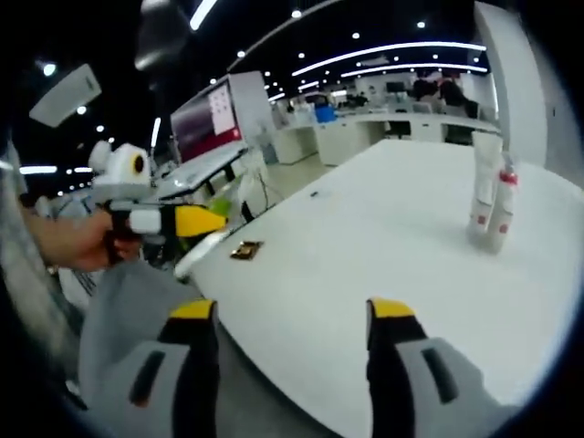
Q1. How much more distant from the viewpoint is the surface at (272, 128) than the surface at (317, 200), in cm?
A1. 323

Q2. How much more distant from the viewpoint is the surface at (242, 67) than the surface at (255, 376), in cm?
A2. 337

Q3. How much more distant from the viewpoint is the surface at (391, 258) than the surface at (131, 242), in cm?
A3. 10

